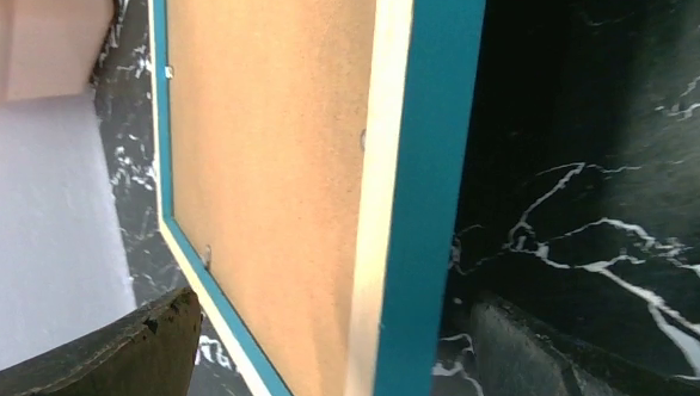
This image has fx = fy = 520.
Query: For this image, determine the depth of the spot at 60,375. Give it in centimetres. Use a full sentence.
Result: From the lens, the spot at 60,375 is about 8.1 cm away.
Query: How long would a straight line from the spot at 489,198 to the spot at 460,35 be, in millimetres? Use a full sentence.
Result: From the spot at 489,198 to the spot at 460,35 it is 87 mm.
